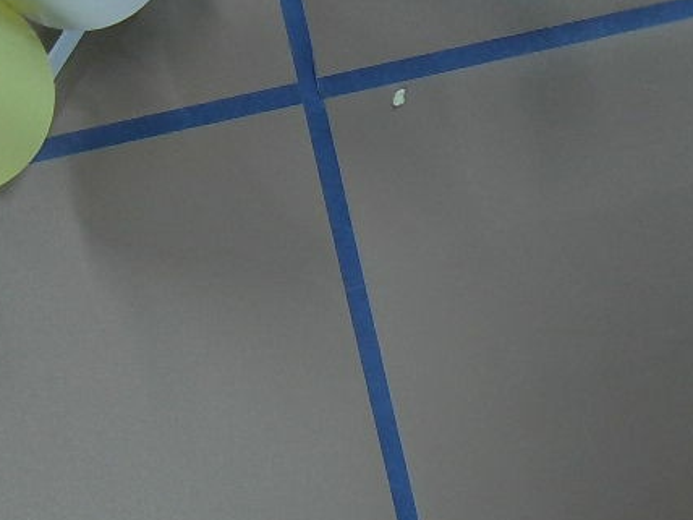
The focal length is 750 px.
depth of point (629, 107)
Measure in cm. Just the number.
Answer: 35.2
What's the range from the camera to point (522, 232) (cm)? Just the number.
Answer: 35.1
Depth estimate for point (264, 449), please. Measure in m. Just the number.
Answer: 0.347
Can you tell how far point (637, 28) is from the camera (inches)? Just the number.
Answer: 13.9
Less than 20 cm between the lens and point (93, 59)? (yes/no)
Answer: no
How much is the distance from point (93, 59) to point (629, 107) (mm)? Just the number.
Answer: 246
